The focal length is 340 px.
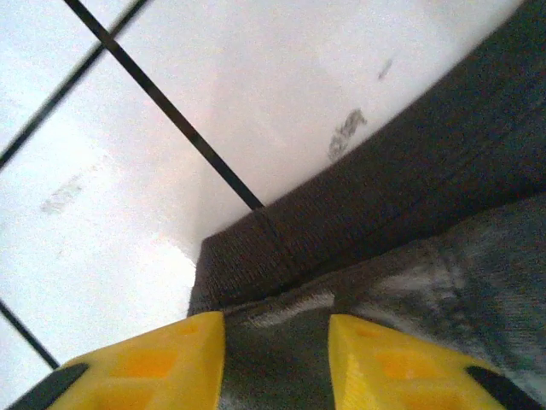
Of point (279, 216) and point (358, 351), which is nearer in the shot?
point (358, 351)

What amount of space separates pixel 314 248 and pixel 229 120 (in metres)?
0.05

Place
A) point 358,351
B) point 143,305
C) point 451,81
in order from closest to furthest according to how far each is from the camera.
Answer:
point 358,351, point 451,81, point 143,305

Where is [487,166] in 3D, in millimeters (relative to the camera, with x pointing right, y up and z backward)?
(64, 12, -99)

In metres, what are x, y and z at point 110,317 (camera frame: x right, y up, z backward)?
(-0.058, -0.040, -0.122)

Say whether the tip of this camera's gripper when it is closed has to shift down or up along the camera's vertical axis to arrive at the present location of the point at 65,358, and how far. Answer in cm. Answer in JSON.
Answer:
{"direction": "down", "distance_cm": 2.3}

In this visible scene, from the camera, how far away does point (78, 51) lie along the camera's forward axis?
0.366 feet

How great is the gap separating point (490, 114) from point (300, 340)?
8.9cm

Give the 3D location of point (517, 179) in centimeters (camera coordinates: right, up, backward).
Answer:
(7.3, 0.8, -9.9)

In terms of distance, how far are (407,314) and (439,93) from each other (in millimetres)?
67

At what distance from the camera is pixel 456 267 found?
0.10 metres

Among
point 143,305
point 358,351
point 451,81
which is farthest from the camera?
point 143,305

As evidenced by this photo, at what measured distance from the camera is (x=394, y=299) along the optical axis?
10.3 centimetres

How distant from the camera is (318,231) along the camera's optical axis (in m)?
0.11

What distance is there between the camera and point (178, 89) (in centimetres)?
10.9

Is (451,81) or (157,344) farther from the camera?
(451,81)

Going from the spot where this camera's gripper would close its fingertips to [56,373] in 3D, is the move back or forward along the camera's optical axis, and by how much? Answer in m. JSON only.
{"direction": "back", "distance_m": 0.032}

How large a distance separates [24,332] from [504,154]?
17.6 cm

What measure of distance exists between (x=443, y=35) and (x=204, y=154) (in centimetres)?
8.0

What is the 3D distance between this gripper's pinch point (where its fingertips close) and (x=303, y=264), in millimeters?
26

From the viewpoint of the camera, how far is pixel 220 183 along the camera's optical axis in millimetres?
111

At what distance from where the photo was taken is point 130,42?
109 mm

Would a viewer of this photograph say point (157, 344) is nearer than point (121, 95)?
Yes

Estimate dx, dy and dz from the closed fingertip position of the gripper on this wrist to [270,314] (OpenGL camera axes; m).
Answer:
(-0.002, -0.001, -0.016)

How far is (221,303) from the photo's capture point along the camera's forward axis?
11.6 centimetres

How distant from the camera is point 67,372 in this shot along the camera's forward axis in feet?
0.20

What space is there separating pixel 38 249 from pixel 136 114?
6.2cm
